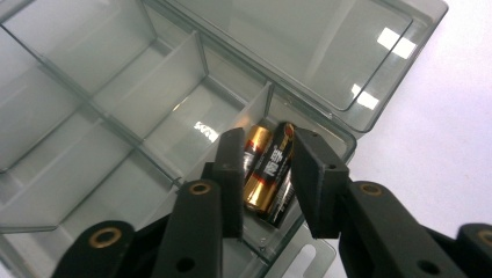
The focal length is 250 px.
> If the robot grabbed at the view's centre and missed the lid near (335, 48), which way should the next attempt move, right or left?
right
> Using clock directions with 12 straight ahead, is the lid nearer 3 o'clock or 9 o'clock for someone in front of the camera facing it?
9 o'clock
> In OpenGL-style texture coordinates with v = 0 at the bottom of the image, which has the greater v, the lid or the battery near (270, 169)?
the lid
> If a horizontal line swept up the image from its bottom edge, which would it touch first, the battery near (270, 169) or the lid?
the battery
